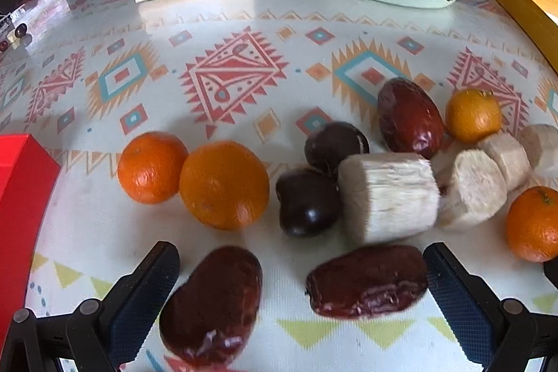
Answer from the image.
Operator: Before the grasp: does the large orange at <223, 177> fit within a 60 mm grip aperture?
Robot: Yes.
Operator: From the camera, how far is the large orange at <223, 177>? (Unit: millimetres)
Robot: 97
